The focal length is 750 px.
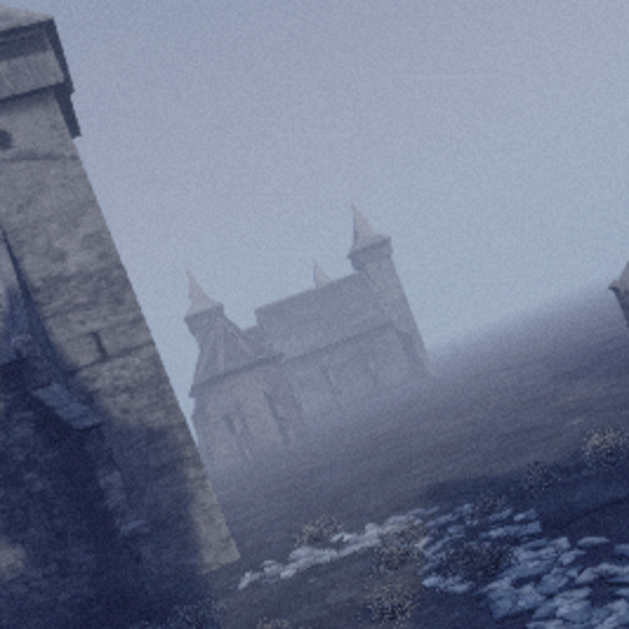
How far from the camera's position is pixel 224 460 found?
204 feet

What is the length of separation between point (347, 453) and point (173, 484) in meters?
17.1

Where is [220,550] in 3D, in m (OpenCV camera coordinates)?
(-2.63, 6.74, 20.60)

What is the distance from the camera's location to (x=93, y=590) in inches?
695

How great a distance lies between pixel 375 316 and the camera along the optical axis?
79.6 m

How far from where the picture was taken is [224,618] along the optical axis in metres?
14.9

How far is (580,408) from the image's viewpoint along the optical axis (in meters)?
23.6

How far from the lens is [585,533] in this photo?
460 inches

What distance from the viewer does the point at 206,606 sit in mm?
15644

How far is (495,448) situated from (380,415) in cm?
3023

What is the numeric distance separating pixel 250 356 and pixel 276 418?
5.43m

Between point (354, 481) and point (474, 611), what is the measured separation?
16.6 m

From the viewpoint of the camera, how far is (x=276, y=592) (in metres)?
15.4

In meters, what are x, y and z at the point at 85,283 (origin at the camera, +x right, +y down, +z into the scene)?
(-6.18, -0.65, 21.13)

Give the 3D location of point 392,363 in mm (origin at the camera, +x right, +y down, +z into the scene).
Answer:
(8278, 5715, 78734)

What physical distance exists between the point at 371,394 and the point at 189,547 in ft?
191

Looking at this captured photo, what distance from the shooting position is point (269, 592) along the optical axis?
15.6m
